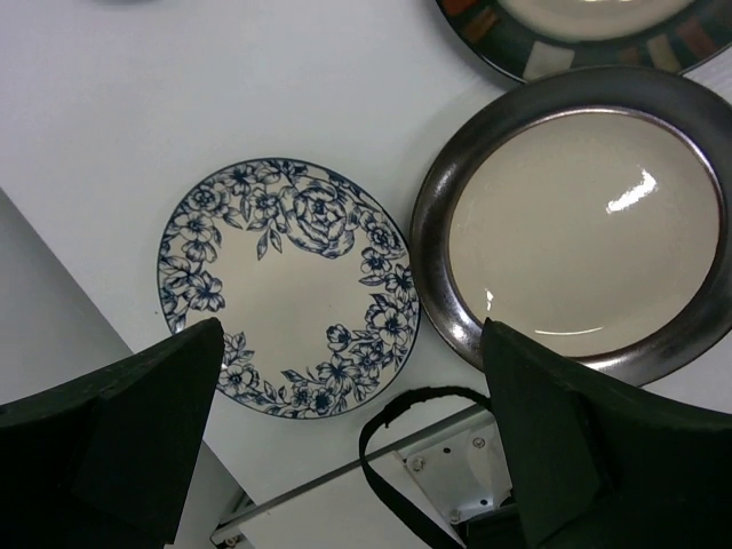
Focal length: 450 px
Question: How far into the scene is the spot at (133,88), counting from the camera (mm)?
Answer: ~347 mm.

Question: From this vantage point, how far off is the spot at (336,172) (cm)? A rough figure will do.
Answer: ~34 cm.

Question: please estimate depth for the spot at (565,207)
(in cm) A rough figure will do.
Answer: ~31 cm.

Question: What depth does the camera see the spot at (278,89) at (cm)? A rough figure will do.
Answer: ~33 cm.

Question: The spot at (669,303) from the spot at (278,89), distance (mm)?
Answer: ~319 mm.

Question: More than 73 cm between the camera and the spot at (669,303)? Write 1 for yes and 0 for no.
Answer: 0

